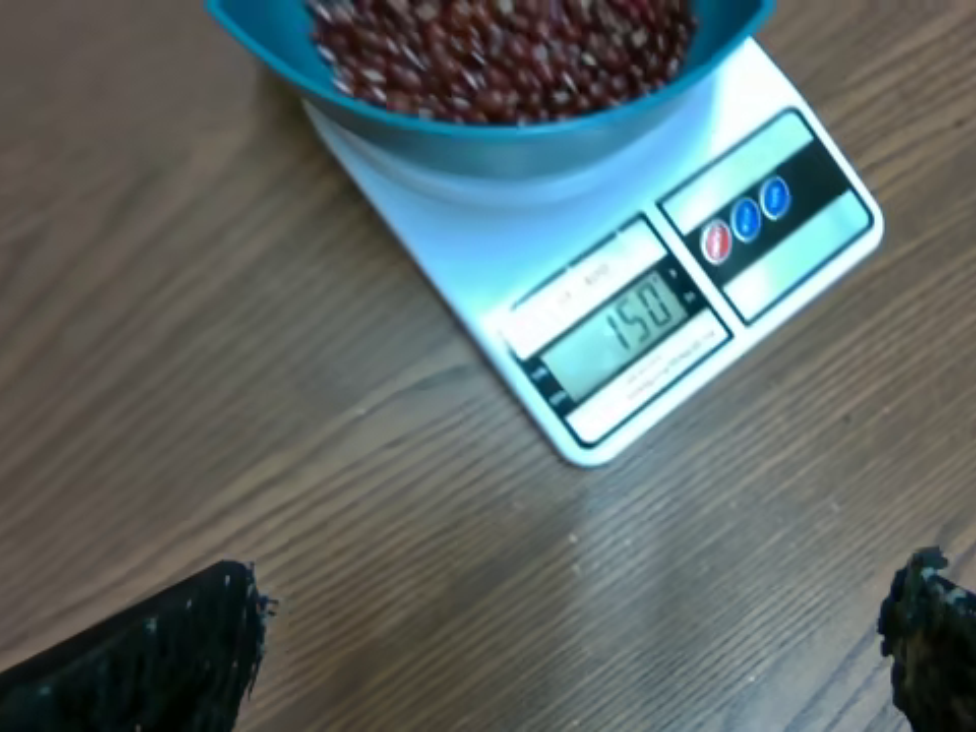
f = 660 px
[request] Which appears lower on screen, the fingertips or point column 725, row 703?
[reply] Point column 725, row 703 is lower in the camera image.
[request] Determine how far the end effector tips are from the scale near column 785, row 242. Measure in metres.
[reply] The scale near column 785, row 242 is 0.184 m away.
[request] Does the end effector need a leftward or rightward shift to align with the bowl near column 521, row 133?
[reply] Left!
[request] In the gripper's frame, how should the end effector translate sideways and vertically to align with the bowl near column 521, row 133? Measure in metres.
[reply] The gripper should go 0.014 m to the left and 0.054 m up.
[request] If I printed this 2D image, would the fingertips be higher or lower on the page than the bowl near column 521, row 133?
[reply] The fingertips are lower in the 2D image.
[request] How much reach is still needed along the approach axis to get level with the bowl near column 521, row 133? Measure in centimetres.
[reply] 8.6 cm from the fingertips.
